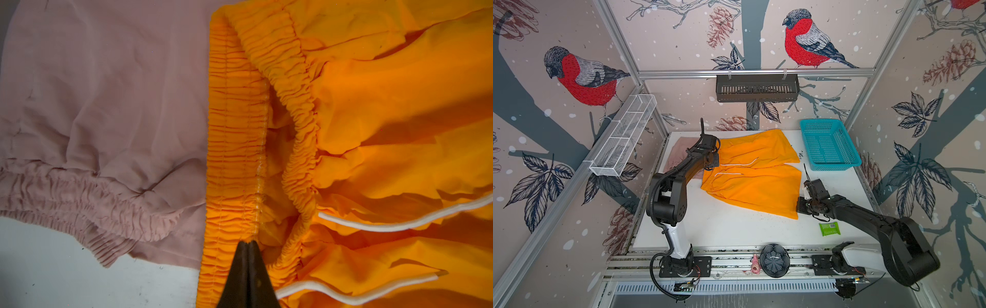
[request] How far do the fingertips need to slide left or right to match up with the pink shorts seen at [106, 106] (inches)?
[reply] Left by 5 inches.
[request] What do the fingertips have to move, sideways, up/down and forward/back, to reach the waistband seen at [234, 133] (inches)?
[reply] Left by 0 inches, up by 2 inches and forward by 2 inches.
[request] Vertical misalignment, gripper frame, to the pink shorts seen at [106, 106]: how much and which way (inches)?
[reply] Up by 2 inches.
[request] What distance along the pointing axis separates the jaws from the pink shorts seen at [106, 106] (inches)?
[reply] 3 inches.
[request] How close are the fingertips to the loose white drawstring seen at [400, 226], distance-wise (inches)?
[reply] 5 inches.
